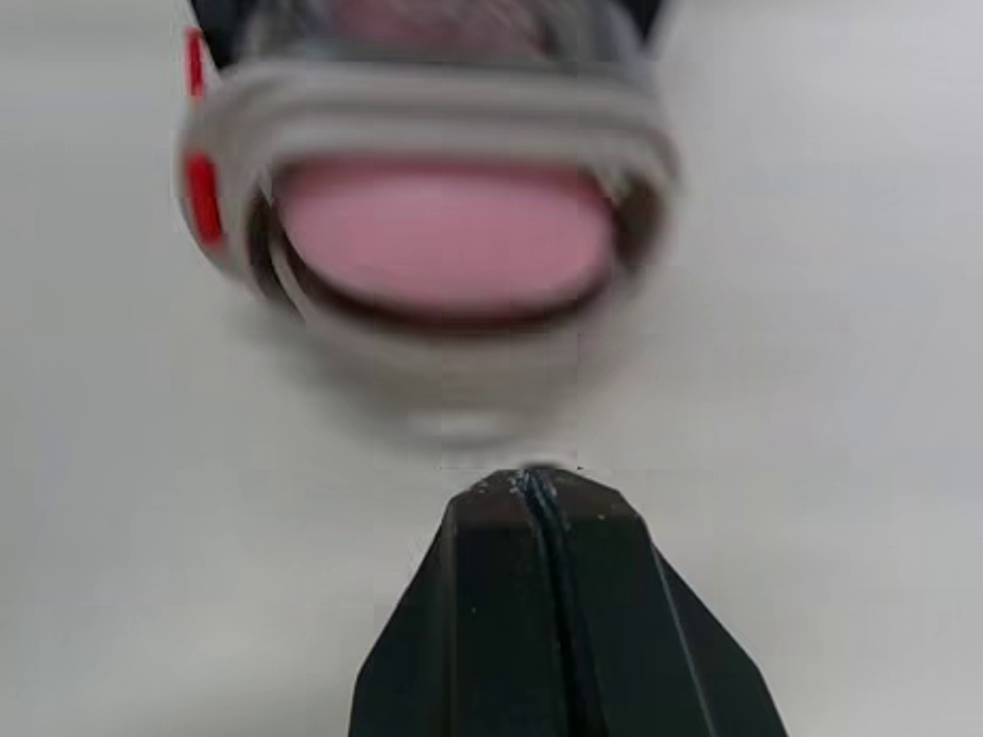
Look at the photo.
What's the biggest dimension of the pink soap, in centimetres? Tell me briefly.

The real-world length of the pink soap comes to approximately 4.8cm.

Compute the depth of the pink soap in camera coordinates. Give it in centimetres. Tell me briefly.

Relative to the camera, the pink soap sits at a depth of 11.7cm.

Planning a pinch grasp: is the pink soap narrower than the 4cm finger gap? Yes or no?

Yes.

